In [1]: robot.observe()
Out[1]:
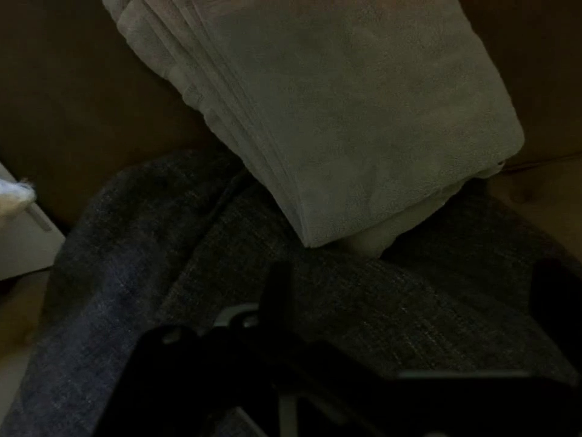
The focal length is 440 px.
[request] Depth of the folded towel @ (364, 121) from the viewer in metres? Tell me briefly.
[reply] Its depth is about 0.441 metres.
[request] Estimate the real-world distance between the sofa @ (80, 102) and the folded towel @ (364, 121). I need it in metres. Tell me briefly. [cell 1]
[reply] roughly 0.355 metres
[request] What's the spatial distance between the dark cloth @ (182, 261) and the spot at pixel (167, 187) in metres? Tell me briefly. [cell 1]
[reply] About 0.105 metres.
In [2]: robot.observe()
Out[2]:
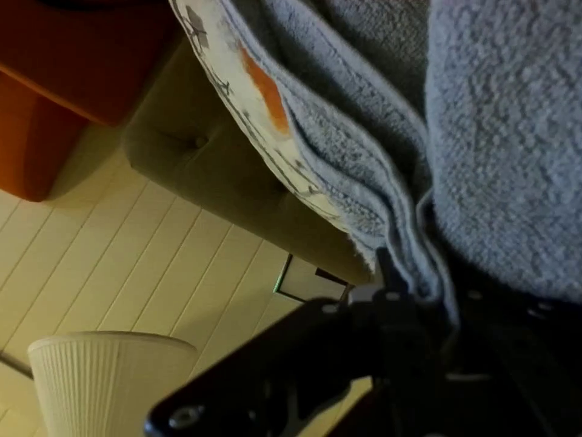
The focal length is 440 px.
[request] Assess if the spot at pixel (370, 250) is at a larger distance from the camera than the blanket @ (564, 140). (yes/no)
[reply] yes
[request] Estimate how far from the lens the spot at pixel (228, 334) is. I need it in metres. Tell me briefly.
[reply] The spot at pixel (228, 334) sits about 1.086 metres away.
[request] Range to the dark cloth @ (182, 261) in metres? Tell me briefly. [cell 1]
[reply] Its depth is about 0.519 metres.
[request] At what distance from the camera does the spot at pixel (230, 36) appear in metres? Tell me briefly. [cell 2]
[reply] Estimated at 0.383 metres.
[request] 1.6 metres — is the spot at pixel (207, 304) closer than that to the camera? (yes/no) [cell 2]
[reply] yes
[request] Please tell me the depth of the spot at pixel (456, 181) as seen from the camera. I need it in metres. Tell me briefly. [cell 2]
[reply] That's 0.116 metres.
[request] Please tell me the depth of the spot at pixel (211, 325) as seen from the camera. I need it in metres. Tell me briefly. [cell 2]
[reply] 1.092 metres, roughly.
